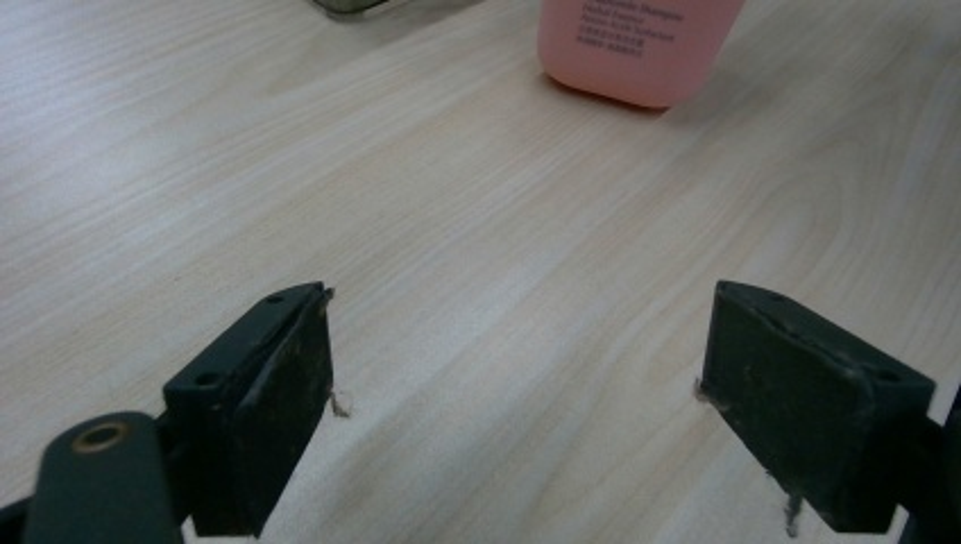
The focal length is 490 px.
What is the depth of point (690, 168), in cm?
19.1
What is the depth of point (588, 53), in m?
0.188
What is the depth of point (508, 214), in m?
0.170
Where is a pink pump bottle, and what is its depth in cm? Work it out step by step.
Location: (628, 51)
Edge pixels: (540, 54), (715, 54)
Size in the image = 715 − 540 = 175 px
Physical size ≈ 6.4 cm
Distance = focal length × physical size / size in the image = 490 × 6.4 / 175 = 17.9 cm
